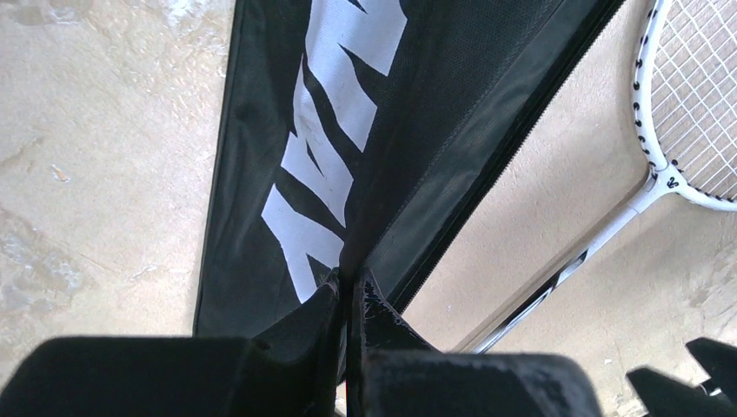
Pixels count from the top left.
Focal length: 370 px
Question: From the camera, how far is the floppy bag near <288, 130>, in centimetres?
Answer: 18.2cm, roughly.

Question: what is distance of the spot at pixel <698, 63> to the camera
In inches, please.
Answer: The depth is 7.6in.

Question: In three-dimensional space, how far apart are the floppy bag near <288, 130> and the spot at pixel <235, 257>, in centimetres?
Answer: About 8.1cm.

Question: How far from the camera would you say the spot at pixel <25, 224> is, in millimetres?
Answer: Its depth is about 186mm.

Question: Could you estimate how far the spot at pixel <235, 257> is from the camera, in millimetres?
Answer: It's roughly 212mm from the lens.

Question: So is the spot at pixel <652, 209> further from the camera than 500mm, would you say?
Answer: no

